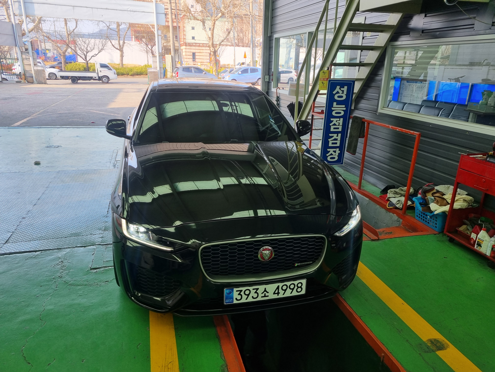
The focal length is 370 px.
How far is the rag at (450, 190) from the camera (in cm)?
403.9
